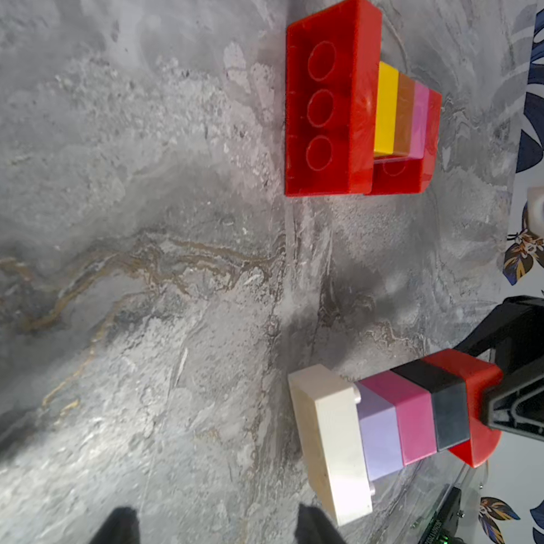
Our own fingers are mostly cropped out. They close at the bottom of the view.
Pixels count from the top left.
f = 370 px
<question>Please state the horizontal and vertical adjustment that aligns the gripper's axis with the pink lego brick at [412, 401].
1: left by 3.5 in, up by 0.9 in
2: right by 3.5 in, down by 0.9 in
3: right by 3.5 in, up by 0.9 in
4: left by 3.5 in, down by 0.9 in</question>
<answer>2</answer>
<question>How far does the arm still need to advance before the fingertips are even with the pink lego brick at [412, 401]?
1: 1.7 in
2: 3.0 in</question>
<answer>2</answer>
